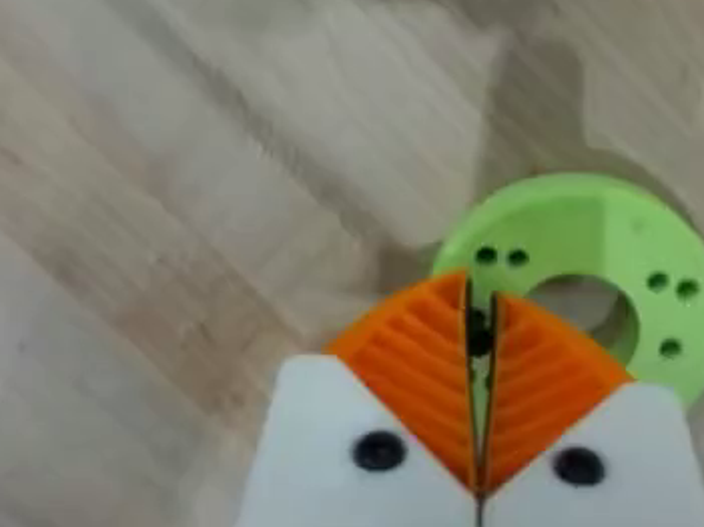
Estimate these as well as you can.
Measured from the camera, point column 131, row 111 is 22.6 cm away.
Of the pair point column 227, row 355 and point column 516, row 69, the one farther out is point column 227, row 355.
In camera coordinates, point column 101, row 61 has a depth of 22.3 cm.
